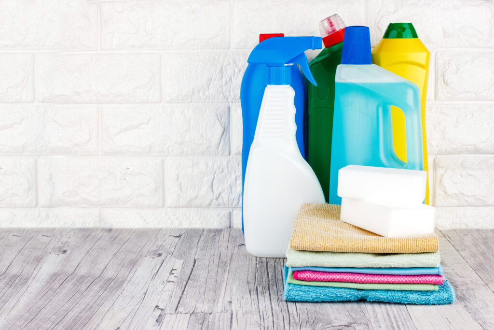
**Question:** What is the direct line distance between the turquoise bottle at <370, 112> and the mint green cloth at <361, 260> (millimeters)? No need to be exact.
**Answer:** 233 millimeters

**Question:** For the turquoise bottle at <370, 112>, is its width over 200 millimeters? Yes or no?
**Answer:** No

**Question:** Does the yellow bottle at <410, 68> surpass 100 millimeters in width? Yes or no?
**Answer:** No

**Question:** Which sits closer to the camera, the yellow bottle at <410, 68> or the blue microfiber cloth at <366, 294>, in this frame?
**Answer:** The blue microfiber cloth

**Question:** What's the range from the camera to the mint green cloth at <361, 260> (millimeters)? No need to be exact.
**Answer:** 812 millimeters

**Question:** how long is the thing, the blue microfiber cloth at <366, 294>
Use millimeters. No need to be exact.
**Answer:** 188 millimeters

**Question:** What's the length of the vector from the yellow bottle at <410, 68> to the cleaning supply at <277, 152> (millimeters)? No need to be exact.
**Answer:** 225 millimeters

